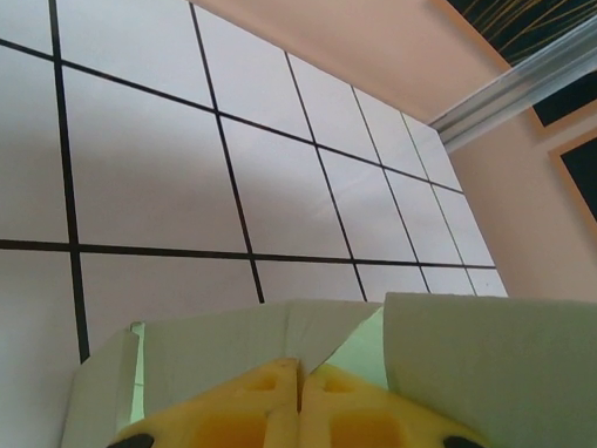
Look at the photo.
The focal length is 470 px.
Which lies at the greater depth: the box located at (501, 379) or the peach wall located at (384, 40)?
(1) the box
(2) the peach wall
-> 2
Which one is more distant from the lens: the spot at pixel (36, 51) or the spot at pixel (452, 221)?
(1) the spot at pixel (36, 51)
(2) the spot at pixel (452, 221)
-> 2
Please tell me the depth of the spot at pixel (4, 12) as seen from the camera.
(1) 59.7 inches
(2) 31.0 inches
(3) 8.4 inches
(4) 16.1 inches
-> 3
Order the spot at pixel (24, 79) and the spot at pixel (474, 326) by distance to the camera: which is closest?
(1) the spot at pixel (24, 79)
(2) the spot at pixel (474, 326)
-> 2
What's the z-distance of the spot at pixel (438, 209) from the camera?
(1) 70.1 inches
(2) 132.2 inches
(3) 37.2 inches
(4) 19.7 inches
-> 4
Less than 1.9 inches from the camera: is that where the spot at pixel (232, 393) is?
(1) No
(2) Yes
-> 1
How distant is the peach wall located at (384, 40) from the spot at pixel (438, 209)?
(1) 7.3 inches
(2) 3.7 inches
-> 1
